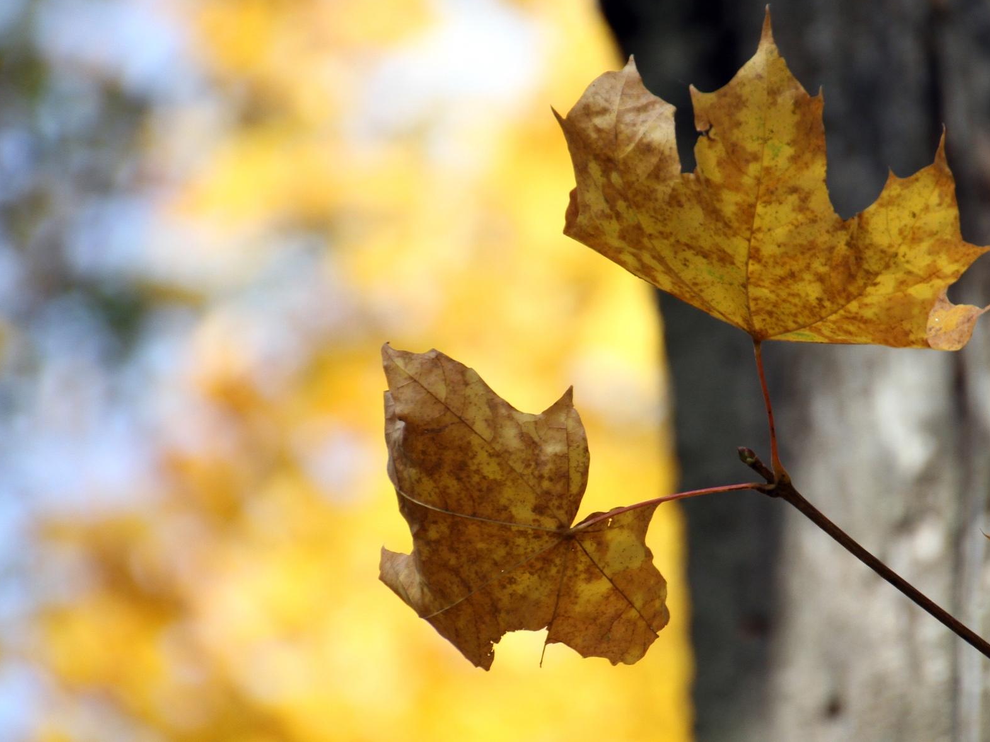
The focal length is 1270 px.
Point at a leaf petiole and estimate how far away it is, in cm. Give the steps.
Position in the image: (663, 500)
Endpoints: (569, 529), (766, 484)
Size in pixels = √((766 - 569)² + (529 - 484)²) = 202 px
True size ≈ 4.6 cm
Distance from the camera = focal length × true size / size in pixels = 1270 × 4.6 / 202 = 28.9 cm
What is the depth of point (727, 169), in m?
0.275
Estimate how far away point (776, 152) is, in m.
0.272
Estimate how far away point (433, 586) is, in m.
0.287
